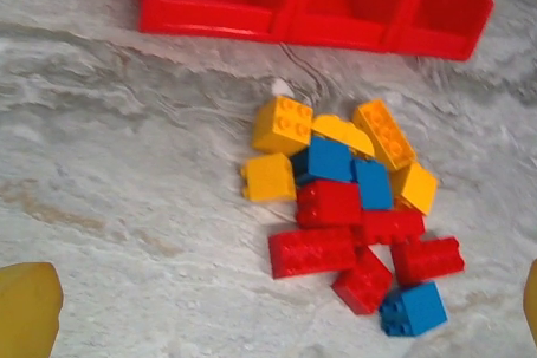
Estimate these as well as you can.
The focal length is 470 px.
claw tip to the orange-yellow brick at pixel column 413, row 183 distance - 32.7 centimeters.
the blue brick at pixel column 370, row 174 left or right of hand - Right.
the yellow brick at pixel column 284, row 118 from gripper fingertips - 25.3 centimeters.
